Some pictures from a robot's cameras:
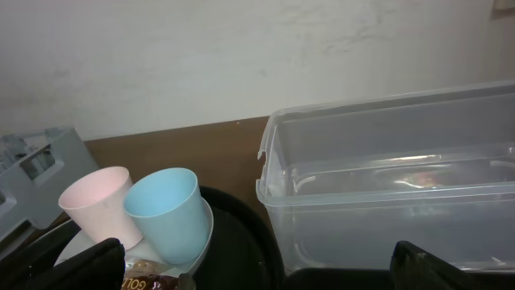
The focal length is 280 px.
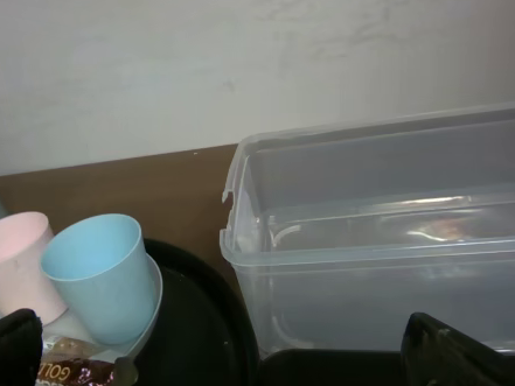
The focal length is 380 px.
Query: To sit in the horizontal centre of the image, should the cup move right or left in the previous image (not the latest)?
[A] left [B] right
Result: B
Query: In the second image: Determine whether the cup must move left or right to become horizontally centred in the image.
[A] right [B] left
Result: A
